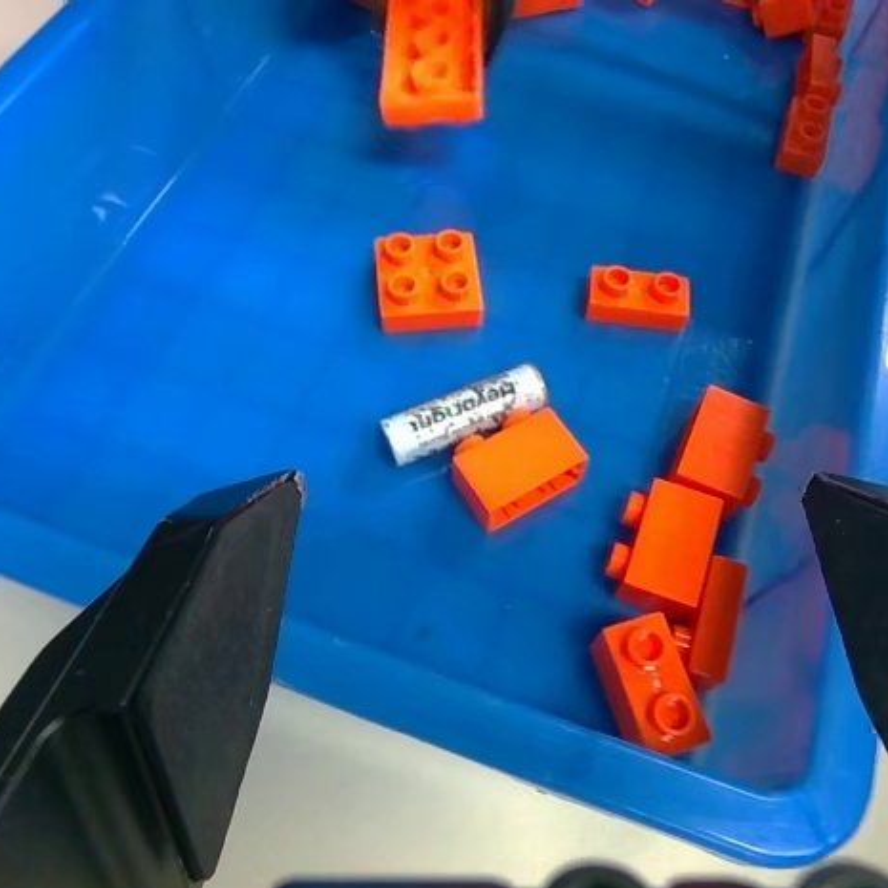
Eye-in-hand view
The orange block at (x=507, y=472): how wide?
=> 0.022m
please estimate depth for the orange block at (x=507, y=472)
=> 0.187m
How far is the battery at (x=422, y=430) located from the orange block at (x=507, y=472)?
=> 0.023m
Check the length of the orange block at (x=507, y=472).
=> 0.031m
